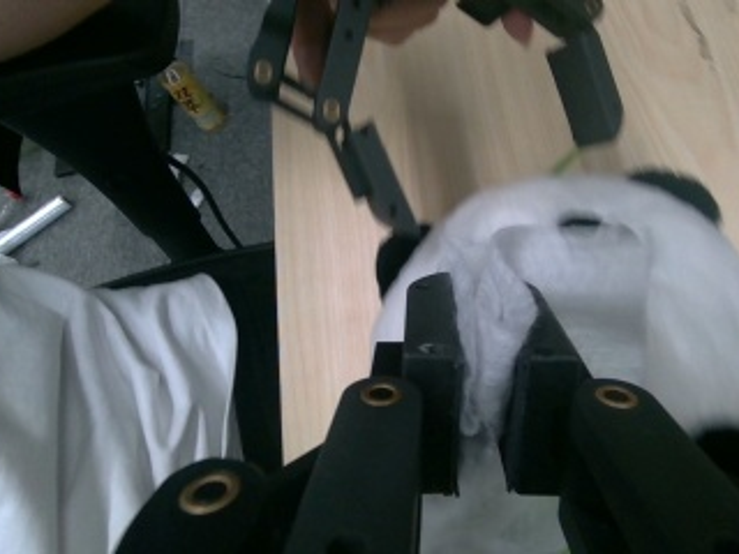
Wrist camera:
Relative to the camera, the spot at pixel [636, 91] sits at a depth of 27.0 centimeters.
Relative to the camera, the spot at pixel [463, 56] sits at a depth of 30.8 centimeters.
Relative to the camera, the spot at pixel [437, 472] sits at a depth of 7.8 centimeters.
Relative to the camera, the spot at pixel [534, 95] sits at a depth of 28.6 centimeters.
